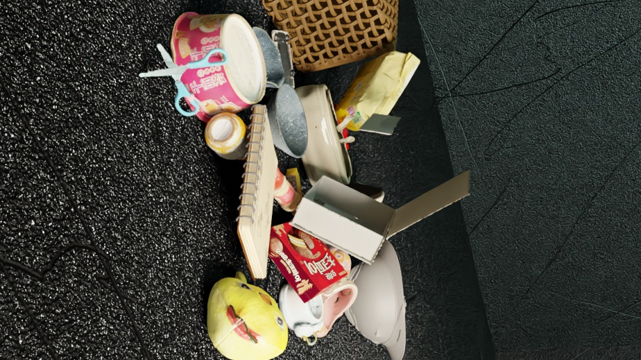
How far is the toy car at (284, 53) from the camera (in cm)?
123.8
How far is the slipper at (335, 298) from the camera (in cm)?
125.4
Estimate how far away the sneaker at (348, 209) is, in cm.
141.7
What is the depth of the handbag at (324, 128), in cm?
134.1
